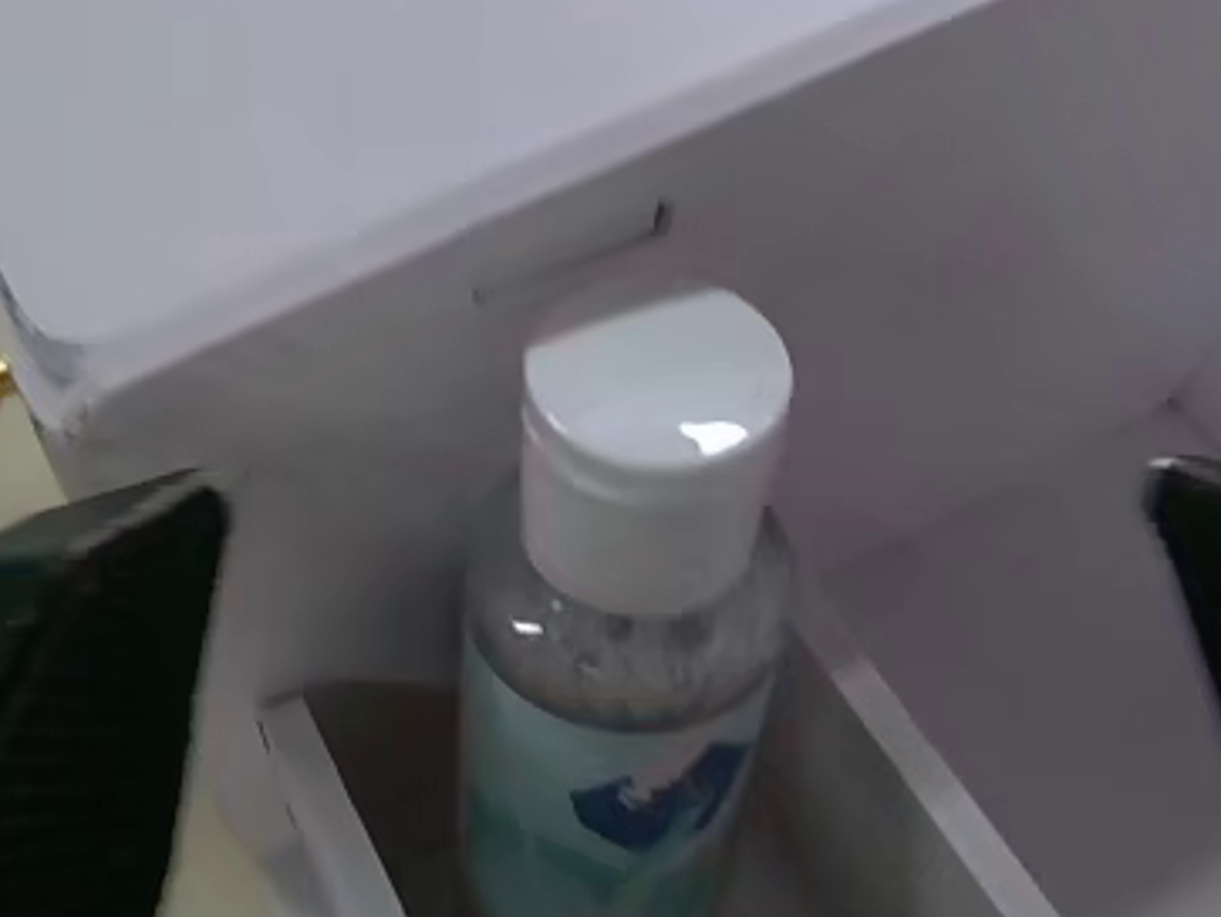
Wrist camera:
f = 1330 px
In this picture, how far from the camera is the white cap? 113 millimeters
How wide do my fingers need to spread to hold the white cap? 22 millimeters
